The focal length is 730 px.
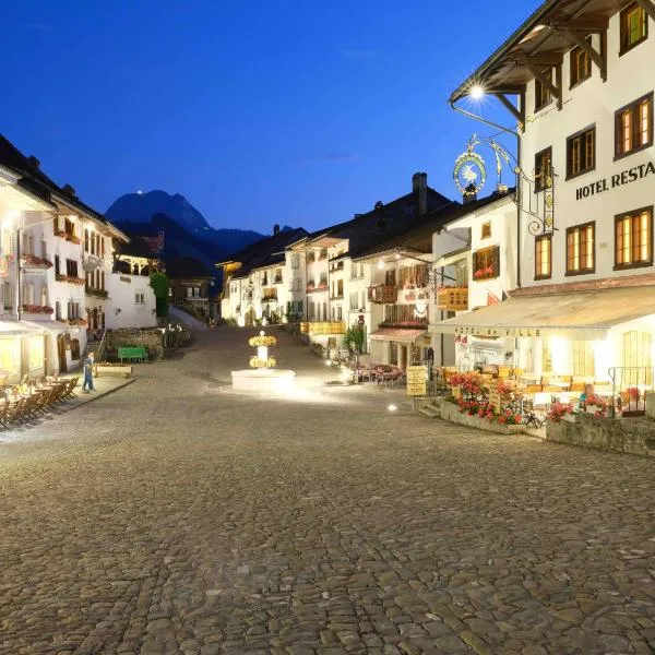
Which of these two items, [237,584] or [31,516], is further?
[31,516]

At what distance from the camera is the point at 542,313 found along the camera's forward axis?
21.5m

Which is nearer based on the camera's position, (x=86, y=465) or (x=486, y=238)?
(x=86, y=465)

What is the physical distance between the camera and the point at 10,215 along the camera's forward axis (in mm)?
32438

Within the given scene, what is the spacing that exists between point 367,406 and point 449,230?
15337mm

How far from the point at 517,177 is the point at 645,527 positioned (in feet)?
64.0

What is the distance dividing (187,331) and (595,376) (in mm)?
47577

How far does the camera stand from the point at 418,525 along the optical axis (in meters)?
9.54

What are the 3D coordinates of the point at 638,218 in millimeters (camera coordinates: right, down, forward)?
(8502, -2973, 19859)

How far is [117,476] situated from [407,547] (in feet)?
22.4

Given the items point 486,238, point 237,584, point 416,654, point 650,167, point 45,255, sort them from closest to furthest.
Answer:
point 416,654 → point 237,584 → point 650,167 → point 486,238 → point 45,255

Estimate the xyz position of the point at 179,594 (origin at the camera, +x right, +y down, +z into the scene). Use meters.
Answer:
(-1.46, 2.63, 7.14)

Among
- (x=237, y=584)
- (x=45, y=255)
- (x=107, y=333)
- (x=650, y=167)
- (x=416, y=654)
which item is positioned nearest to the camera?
(x=416, y=654)

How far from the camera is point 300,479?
1292 centimetres

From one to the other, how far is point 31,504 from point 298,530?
4458 millimetres

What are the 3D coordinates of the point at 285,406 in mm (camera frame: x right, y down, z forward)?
(-1588, 2990, 27406)

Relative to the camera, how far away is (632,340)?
65.0 ft

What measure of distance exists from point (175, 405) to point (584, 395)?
16052 mm

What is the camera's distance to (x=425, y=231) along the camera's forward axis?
4606cm

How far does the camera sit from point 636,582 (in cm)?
711

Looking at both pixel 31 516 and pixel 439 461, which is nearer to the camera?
pixel 31 516

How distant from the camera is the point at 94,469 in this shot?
1412 cm

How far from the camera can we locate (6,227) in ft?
107
